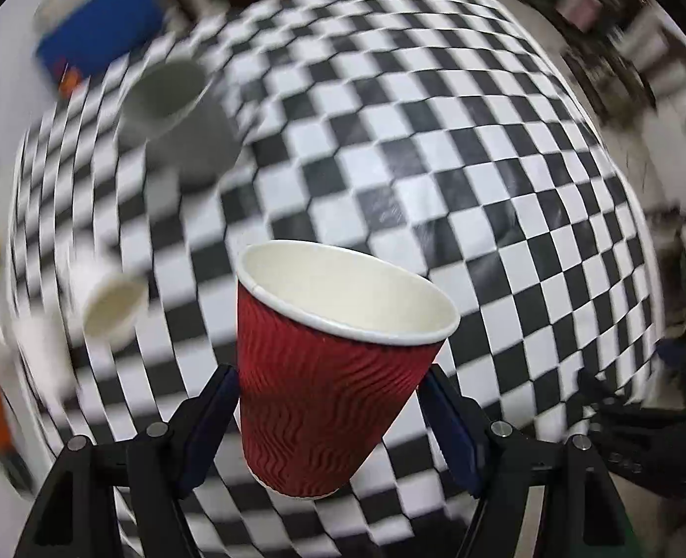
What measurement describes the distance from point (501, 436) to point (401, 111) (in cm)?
30.3

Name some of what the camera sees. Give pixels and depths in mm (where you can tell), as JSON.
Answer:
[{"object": "checkered table", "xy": [424, 174], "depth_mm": 268}, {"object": "ribbed red paper cup", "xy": [326, 386]}]

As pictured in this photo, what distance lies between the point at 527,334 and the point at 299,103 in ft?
1.06

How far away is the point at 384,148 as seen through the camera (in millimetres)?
270

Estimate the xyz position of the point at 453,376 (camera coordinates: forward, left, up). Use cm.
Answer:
(24.6, -9.8, -8.5)

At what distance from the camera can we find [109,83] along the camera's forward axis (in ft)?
0.91

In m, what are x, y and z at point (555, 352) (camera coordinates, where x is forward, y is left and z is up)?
(0.251, -0.222, -0.074)

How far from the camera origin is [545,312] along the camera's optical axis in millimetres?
256

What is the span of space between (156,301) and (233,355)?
0.304 ft

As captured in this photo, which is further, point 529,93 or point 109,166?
point 529,93

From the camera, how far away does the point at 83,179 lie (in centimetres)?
25.7

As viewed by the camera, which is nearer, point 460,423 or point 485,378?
point 460,423

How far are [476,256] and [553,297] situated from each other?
10.2 centimetres

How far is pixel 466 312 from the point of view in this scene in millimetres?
253

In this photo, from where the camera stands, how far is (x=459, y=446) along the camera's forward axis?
0.07 meters

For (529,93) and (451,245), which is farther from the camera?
(529,93)

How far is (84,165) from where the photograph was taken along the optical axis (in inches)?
10.20

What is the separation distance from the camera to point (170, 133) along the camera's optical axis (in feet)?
0.60
